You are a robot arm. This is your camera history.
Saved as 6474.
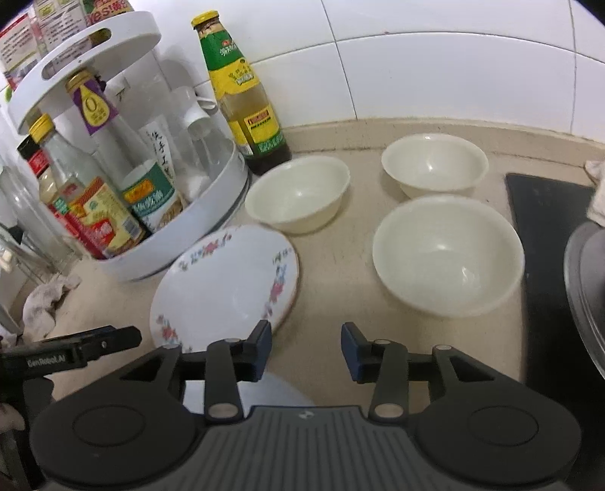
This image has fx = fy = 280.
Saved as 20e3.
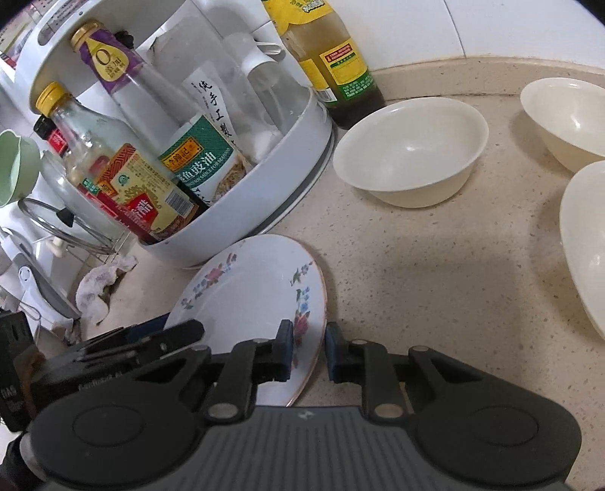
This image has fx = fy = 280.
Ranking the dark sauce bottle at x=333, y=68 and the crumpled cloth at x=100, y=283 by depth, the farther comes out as the crumpled cloth.
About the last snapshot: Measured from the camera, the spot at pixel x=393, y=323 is 6.1 inches away.
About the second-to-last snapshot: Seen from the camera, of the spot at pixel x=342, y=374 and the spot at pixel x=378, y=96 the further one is the spot at pixel x=378, y=96.
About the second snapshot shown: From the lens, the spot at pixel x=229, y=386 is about 2.6 inches away.
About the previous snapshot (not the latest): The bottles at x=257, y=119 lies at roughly 13.8 inches from the camera.
